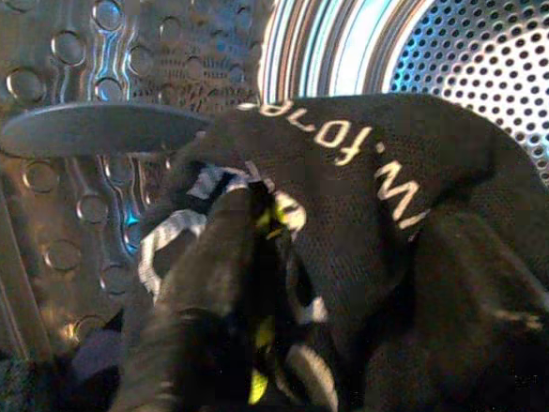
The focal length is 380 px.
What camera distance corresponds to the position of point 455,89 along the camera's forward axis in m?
0.42

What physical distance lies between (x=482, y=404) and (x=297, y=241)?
0.04 metres

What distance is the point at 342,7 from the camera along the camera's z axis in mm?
428

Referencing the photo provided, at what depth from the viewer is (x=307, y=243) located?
7.5cm

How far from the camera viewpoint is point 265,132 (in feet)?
0.28

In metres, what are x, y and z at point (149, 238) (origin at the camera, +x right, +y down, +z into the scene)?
(-0.034, 0.009, 0.103)

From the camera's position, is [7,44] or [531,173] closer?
[531,173]

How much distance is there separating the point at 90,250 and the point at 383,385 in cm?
23.7

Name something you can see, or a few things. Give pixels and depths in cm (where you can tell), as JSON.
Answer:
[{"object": "grey paddle", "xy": [98, 131]}, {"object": "black garment", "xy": [387, 220], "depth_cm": 7.7}]

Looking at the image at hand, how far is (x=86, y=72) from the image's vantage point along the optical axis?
0.873 ft

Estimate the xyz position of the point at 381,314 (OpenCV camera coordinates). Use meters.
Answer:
(0.022, 0.022, 0.078)

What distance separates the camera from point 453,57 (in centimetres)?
41.9

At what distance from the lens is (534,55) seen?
1.240ft

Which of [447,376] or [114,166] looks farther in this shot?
[114,166]

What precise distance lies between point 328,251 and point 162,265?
4.6 cm

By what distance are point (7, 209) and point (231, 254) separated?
20.3 cm

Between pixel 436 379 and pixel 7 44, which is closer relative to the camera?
pixel 436 379

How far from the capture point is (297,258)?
0.08 meters
